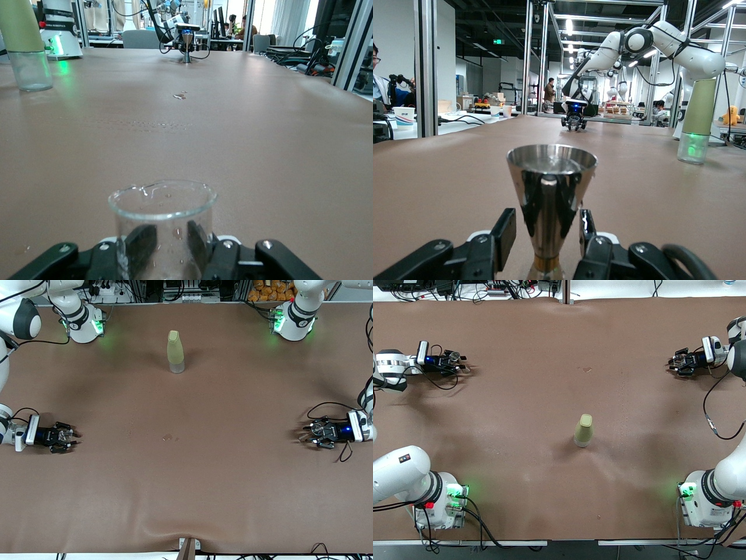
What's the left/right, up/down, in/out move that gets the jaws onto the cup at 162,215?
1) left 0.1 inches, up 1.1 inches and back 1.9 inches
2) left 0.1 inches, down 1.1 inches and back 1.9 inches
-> 1
